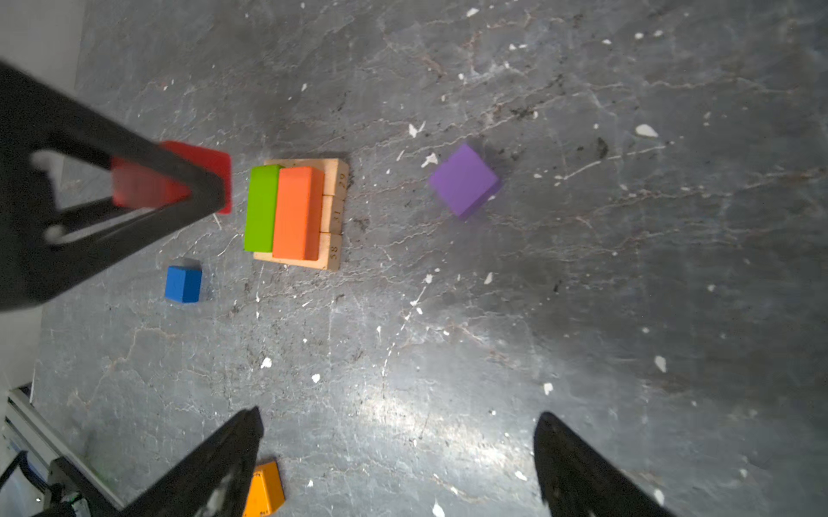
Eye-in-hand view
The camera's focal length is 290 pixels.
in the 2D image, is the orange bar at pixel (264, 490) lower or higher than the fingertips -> lower
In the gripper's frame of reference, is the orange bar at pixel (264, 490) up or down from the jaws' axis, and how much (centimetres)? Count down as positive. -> 15.2
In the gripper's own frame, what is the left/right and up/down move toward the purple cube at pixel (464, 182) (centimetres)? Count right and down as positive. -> 4.0, -5.0
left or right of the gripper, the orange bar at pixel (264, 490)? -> left
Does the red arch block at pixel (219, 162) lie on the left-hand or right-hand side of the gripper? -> left
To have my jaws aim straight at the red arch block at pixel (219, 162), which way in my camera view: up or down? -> up
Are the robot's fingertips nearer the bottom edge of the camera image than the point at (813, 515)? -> no
